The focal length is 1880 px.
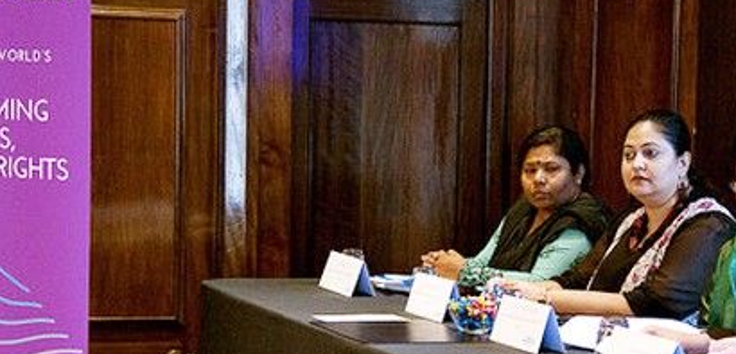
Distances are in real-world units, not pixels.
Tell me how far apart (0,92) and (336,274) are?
1.08m

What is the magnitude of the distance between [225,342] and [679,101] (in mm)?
1767

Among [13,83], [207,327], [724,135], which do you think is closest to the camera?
[13,83]

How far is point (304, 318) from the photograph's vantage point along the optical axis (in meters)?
4.24

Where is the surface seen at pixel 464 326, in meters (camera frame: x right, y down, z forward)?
(0.20, 0.31, 3.98)

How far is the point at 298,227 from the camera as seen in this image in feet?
19.9

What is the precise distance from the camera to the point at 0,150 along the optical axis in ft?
14.0

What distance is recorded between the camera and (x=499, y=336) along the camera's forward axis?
149 inches

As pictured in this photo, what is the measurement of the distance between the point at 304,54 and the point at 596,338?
104 inches

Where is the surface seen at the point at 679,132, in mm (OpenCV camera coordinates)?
(799, -115, 4809)

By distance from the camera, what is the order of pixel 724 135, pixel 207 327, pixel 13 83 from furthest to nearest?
pixel 724 135, pixel 207 327, pixel 13 83

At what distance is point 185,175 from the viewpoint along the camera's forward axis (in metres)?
5.43

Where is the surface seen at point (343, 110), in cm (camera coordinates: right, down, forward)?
(-8, -21, 610)

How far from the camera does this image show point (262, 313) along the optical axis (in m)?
4.50

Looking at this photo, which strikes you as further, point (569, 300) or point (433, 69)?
point (433, 69)

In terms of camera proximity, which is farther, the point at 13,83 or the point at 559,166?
the point at 559,166

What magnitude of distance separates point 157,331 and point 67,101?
1.42 m

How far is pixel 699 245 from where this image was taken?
179 inches

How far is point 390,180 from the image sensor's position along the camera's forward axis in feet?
20.1

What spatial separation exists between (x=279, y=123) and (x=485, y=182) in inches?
38.2

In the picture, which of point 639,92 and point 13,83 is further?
point 639,92

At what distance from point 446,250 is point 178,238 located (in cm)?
107

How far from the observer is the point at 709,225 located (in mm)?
4588
